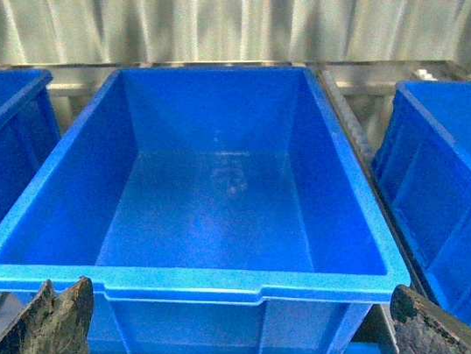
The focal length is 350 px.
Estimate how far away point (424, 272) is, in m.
0.45
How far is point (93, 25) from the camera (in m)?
1.15
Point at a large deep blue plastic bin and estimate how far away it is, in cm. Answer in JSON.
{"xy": [207, 192], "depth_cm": 62.6}
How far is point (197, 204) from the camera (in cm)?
60.0
